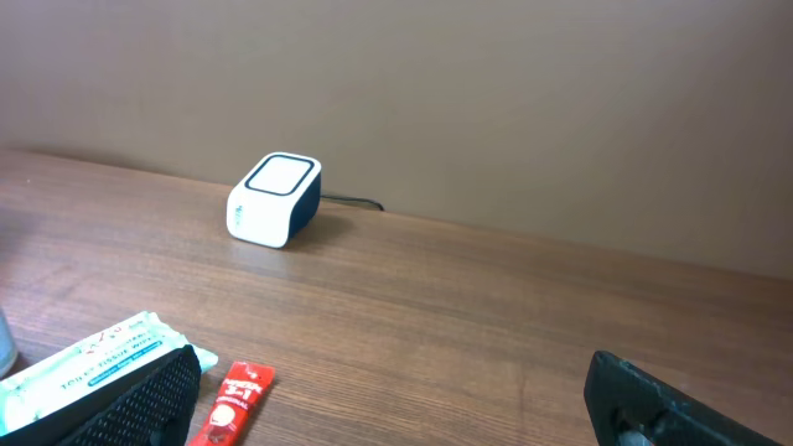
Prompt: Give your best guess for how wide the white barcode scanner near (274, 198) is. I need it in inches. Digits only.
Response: 4.3

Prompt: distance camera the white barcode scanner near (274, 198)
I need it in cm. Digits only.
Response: 49.5

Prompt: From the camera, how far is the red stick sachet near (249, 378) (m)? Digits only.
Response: 0.307

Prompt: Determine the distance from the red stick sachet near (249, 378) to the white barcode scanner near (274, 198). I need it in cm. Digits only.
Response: 24.2

